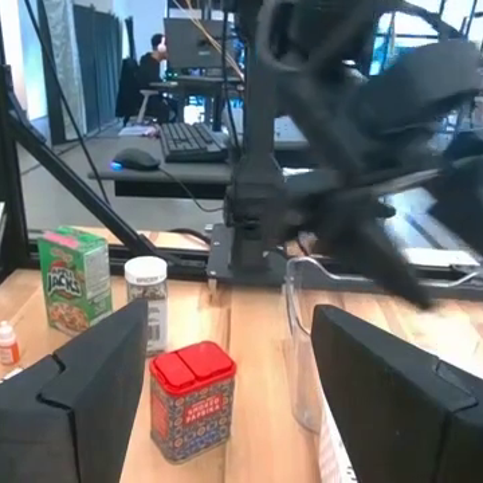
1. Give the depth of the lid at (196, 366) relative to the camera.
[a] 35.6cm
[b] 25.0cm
a
